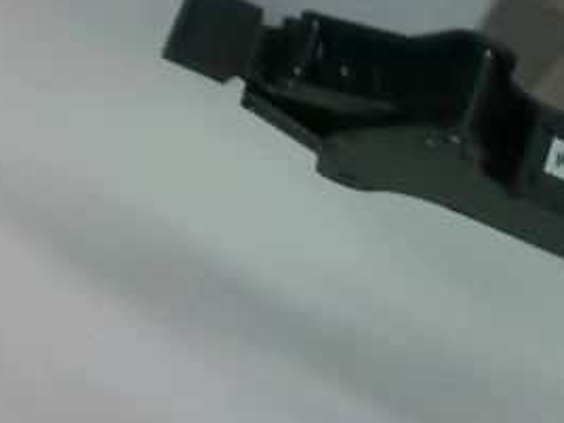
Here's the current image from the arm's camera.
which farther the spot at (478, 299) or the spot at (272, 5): the spot at (272, 5)
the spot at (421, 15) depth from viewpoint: 715 millimetres
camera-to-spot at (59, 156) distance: 529 millimetres
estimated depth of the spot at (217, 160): 584 millimetres
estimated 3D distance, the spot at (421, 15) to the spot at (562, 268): 168 millimetres
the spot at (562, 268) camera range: 646 millimetres
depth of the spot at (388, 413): 484 millimetres
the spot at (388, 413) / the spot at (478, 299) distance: 117 millimetres
